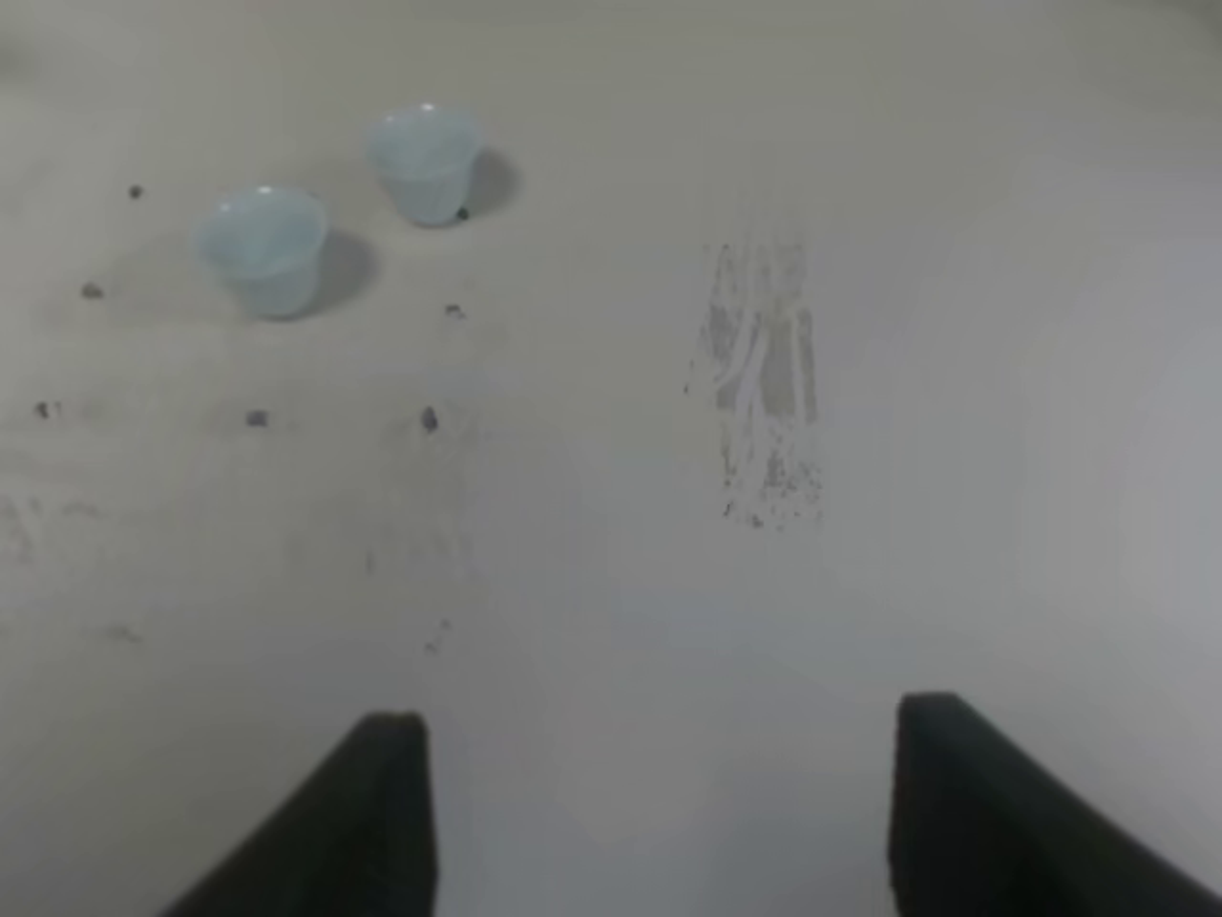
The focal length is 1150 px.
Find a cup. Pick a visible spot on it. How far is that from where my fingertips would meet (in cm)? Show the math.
Where the fingertips would meet: pixel (652, 761), depth ≈ 12.0 cm
Cup: pixel (260, 239), depth ≈ 50.8 cm
Forward = object depth − fingertip depth = 50.8 − 12.0 = 38.8 cm
Right of the fingertips ≈ -15.7 cm
Down from the fingertips ≈ -13.0 cm
Total distance = √(forward² + right² + down²) = √(38.8² + (-15.7)² + (-13.0)²) = 43.8 cm
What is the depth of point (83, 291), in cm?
52.7
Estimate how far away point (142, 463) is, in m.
0.47
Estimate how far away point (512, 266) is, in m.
0.54
